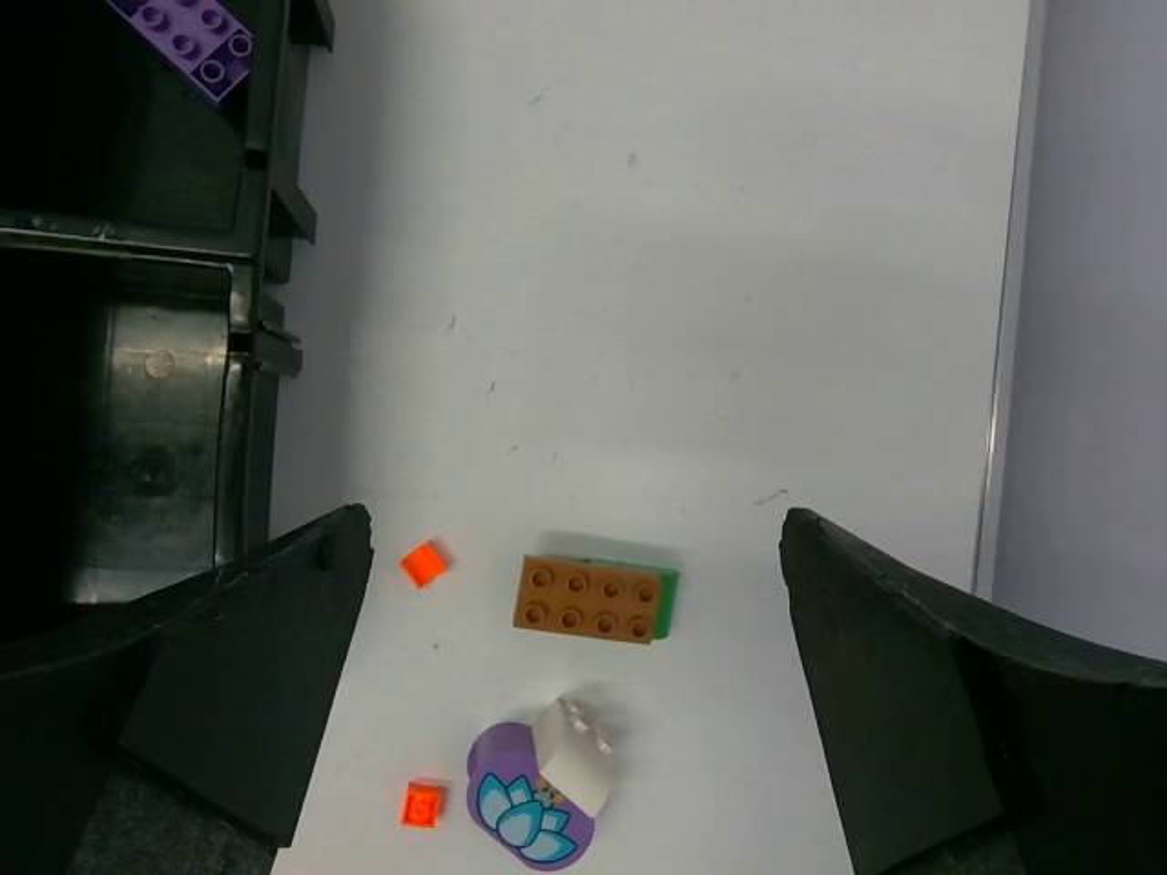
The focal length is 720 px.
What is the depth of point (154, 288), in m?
0.30
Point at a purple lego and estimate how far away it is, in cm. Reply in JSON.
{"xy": [516, 806], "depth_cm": 31.3}
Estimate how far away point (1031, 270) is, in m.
0.41
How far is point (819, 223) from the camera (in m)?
0.37
